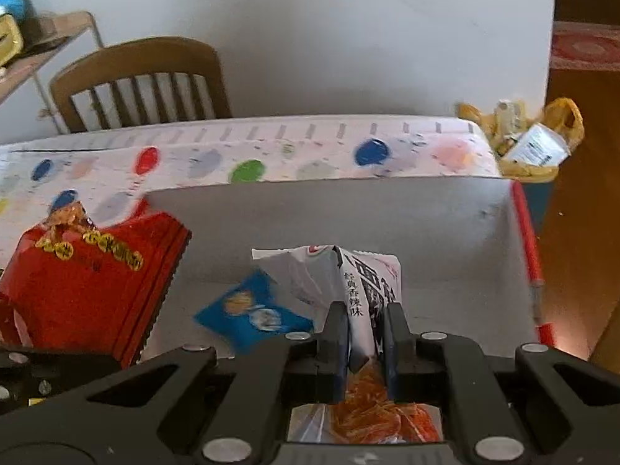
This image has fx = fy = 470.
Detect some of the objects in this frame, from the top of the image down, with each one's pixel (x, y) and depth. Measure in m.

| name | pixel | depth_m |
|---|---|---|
| wooden chair | [128, 69] | 0.836 |
| yellow bag | [562, 116] | 1.130 |
| white storage box | [465, 248] | 0.334 |
| blue snack packet | [247, 314] | 0.313 |

